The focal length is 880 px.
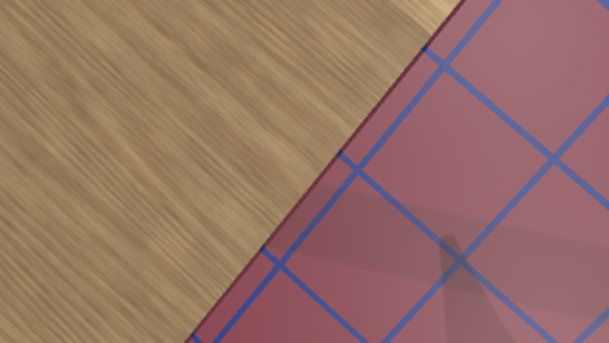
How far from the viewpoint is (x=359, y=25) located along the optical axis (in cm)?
101.5

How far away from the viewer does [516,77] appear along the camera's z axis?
1.054 ft

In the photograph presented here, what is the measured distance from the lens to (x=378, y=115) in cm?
34.1

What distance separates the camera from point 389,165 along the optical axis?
34.3cm

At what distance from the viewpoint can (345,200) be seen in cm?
35.1

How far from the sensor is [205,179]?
3.651 feet
